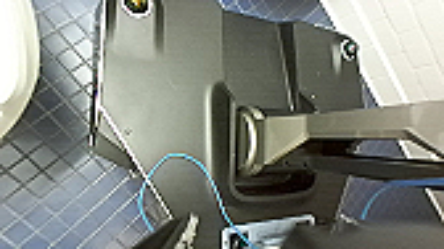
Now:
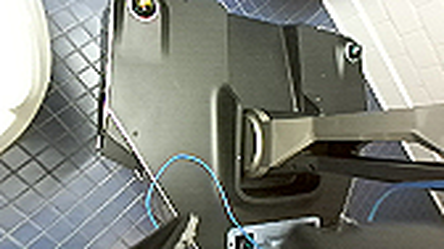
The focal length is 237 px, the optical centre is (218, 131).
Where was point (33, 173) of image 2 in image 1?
[25, 171]
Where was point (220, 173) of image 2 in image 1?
[215, 172]
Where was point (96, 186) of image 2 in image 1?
[89, 185]
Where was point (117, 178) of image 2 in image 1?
[111, 177]
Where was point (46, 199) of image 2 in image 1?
[38, 199]
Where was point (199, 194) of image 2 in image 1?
[193, 193]
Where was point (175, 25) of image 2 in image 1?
[169, 21]
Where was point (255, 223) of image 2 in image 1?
[249, 222]
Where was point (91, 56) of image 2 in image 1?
[85, 54]
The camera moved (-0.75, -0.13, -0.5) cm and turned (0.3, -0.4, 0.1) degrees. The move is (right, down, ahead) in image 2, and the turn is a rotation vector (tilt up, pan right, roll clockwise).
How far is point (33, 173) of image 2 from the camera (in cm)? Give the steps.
Same point in image 1: (25, 171)
Lens distortion: small
With the camera's turn undone = (25, 171) rotated by (-0.3, 0.4, -0.1) degrees = (28, 172)
Disparity in x = 28 − 33 = -5 px, too small to triangulate
Depth by eye ≈ 58.3 cm
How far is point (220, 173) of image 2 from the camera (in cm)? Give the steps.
Same point in image 1: (215, 172)
Lens distortion: small
With the camera's turn undone = (215, 172) rotated by (-0.3, 0.4, -0.1) degrees = (217, 173)
Disparity in x = 217 − 220 = -3 px, too small to triangulate
Depth by eye ≈ 42.9 cm
